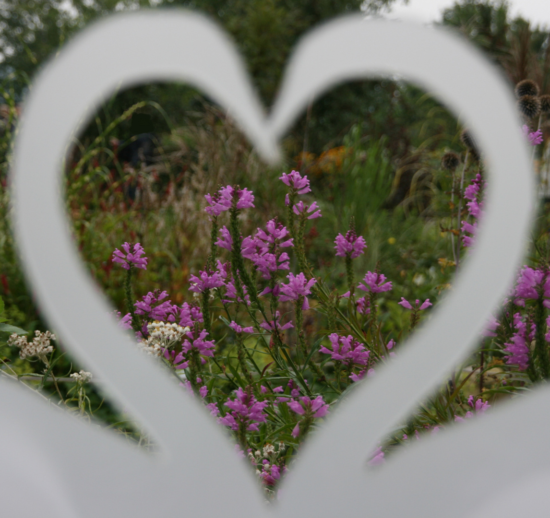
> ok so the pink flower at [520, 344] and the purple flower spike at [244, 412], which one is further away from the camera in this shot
The pink flower lies farther out.
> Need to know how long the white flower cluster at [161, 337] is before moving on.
I make the white flower cluster at [161, 337] about 6.7 centimetres.
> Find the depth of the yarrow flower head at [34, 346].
Approximately 96.6 centimetres.
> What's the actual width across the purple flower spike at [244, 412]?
About 6.2 centimetres, judging by the image.
